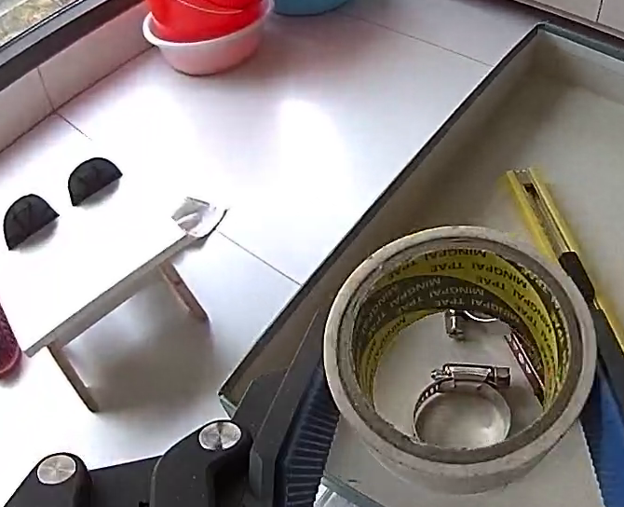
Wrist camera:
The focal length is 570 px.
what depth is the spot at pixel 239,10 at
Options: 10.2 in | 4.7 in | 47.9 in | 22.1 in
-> 47.9 in
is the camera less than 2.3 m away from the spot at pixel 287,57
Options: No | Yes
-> Yes
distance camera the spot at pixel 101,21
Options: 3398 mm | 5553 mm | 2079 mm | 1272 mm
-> 1272 mm
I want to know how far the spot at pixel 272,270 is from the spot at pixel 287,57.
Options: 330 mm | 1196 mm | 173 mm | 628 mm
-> 628 mm
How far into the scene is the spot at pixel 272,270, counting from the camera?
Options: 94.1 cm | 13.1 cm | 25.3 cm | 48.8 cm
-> 94.1 cm
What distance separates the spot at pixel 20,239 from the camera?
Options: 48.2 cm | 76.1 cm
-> 76.1 cm
